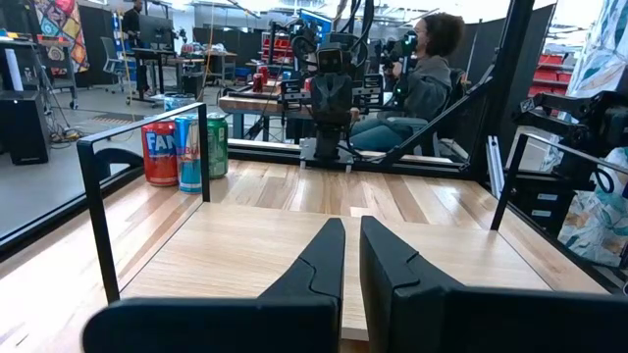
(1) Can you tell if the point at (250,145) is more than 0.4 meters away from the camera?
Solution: Yes.
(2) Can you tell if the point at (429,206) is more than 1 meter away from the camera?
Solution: No.
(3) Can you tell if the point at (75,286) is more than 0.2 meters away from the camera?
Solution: Yes.
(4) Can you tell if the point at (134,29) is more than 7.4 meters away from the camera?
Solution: No.
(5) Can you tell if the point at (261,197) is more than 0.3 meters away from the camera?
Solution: Yes.
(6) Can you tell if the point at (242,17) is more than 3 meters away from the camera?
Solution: Yes.
